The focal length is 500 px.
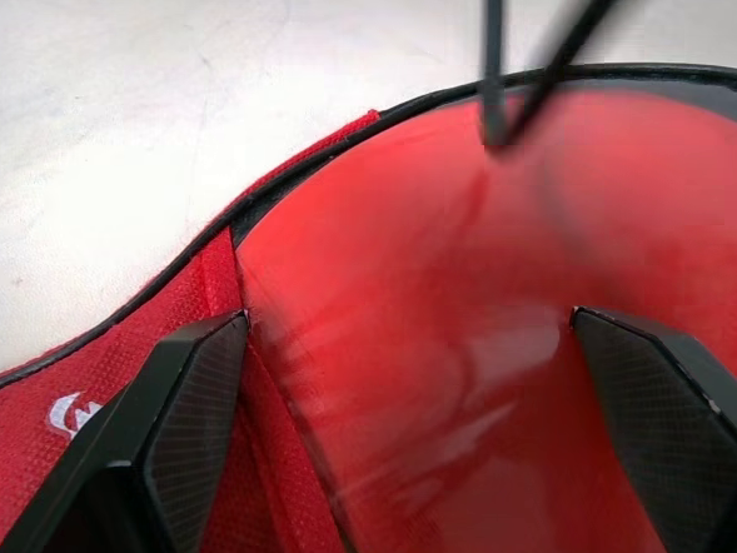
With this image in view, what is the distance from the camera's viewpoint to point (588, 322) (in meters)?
0.10

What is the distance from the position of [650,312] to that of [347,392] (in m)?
0.07

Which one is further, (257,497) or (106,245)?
(106,245)

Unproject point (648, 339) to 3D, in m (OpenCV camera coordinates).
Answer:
(0.044, 0.010, 0.077)

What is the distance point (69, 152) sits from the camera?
0.14m

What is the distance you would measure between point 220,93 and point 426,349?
10.4 centimetres

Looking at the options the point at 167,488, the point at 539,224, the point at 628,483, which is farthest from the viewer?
the point at 539,224

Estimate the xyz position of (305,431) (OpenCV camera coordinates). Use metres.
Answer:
(-0.012, 0.030, 0.093)

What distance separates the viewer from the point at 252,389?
95mm

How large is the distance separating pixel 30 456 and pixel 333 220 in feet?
0.25

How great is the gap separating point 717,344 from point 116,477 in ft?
0.36

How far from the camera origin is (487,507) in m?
0.09

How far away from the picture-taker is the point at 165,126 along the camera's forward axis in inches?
5.66

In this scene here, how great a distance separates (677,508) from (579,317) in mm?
38

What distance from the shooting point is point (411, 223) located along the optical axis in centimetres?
11.5

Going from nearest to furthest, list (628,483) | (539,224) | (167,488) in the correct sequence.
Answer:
(167,488) → (628,483) → (539,224)

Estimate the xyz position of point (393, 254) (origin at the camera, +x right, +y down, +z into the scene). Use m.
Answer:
(0.006, -0.005, 0.111)

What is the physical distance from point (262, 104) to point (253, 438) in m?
0.10

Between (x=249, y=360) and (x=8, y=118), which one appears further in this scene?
(x=8, y=118)

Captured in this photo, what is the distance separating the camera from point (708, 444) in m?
0.07

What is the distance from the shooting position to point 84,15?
169 mm

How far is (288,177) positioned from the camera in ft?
0.41
